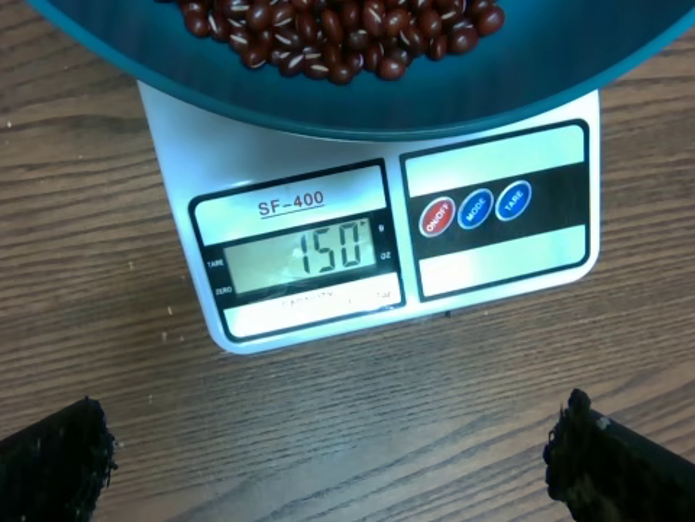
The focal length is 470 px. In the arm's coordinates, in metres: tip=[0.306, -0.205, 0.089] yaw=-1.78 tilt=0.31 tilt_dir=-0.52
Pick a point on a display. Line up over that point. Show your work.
Display: pixel (338, 254)
Spot straight below the gripper: (318, 315)
Offset right in the image ~ 0.007 m
Offset up in the image ~ 0.023 m
Image right, in the arm's axes = (cos(yaw), sin(yaw)) = (cos(-1.78), sin(-1.78)) = (-0.208, -0.978)
Image up, in the arm's axes = (-sin(yaw), cos(yaw)) = (0.978, -0.208)
Move = offset right * image right + offset up * image up = 0.007 * (-0.208, -0.978) + 0.023 * (0.978, -0.208) = (0.021, -0.012) m
Target = tip + move = (0.306, -0.205) + (0.021, -0.012) = (0.327, -0.217) m
Distance to move = sqrt(0.021**2 + (-0.012)**2) = 0.024 m
Already lined up (within 0.02 m)? 0.024 >= 0.02, so no
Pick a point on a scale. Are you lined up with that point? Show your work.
Scale: pixel (511, 268)
Spot straight below the gripper: (318, 315)
Offset right in the image ~ 0.075 m
Offset up in the image ~ 0.017 m
Image right, in the arm's axes = (cos(yaw), sin(yaw)) = (cos(-1.78), sin(-1.78)) = (-0.208, -0.978)
Image up, in the arm's axes = (-sin(yaw), cos(yaw)) = (0.978, -0.208)
Move = offset right * image right + offset up * image up = 0.075 * (-0.208, -0.978) + 0.017 * (0.978, -0.208) = (0.001, -0.077) m
Target = tip + move = (0.306, -0.205) + (0.001, -0.077) = (0.307, -0.282) m
Distance to move = sqrt(0.001**2 + (-0.077)**2) = 0.077 m
Lined up (within 0.02 m)? 0.077 >= 0.02, so no
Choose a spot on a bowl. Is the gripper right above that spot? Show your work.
Bowl: pixel (529, 80)
Spot straight below the gripper: (318, 315)
Offset right in the image ~ 0.041 m
Offset up in the image ~ 0.070 m
Image right, in the arm's axes = (cos(yaw), sin(yaw)) = (cos(-1.78), sin(-1.78)) = (-0.208, -0.978)
Image up, in the arm's axes = (-sin(yaw), cos(yaw)) = (0.978, -0.208)
Move = offset right * image right + offset up * image up = 0.041 * (-0.208, -0.978) + 0.070 * (0.978, -0.208) = (0.060, -0.055) m
Target = tip + move = (0.306, -0.205) + (0.060, -0.055) = (0.366, -0.260) m
Distance to move = sqrt(0.060**2 + (-0.055)**2) = 0.081 m
Lined up (within 0.02 m)? 0.081 >= 0.02, so no
